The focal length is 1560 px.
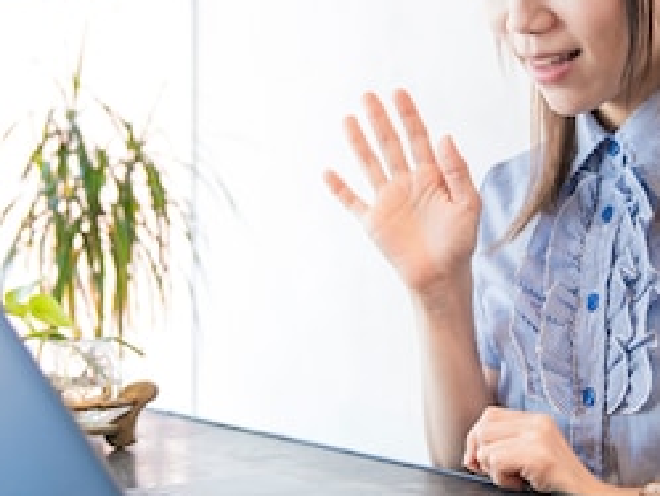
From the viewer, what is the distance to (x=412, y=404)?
3386mm

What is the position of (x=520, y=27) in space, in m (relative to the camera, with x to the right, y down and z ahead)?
(0.19, -0.22, 1.52)

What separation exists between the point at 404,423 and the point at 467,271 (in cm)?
186

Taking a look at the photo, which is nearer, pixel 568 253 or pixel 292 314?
pixel 568 253

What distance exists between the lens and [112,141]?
155 inches

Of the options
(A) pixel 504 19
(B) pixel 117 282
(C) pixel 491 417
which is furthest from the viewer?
(B) pixel 117 282

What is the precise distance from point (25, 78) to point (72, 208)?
0.72 metres

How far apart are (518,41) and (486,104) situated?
1.63m

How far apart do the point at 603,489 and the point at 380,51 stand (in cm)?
222

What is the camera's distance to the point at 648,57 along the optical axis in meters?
1.54

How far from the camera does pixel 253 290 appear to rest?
393cm

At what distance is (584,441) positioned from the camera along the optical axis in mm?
1546

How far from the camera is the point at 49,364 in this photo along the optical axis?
1526 millimetres

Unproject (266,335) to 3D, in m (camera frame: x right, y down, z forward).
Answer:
(-0.16, 0.22, 3.89)

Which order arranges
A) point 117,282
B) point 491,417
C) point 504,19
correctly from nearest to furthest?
1. point 491,417
2. point 504,19
3. point 117,282

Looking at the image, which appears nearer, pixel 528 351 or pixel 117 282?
pixel 528 351

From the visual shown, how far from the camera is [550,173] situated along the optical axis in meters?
1.66

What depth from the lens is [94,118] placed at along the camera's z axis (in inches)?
165

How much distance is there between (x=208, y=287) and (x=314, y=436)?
0.58m

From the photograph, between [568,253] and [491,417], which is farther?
[568,253]

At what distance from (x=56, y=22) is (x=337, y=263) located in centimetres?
112

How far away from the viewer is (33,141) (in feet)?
13.3

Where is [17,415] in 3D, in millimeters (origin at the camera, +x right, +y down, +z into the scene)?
(-183, 98, 941)
